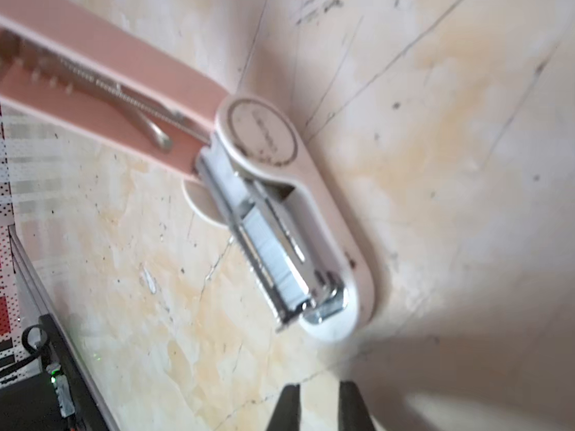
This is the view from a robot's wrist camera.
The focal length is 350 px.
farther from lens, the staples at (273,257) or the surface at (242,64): surface at (242,64)
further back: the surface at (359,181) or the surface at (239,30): surface at (239,30)
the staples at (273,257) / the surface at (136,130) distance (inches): 1.9
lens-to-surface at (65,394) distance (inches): 13.4
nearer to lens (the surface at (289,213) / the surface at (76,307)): surface at (289,213)
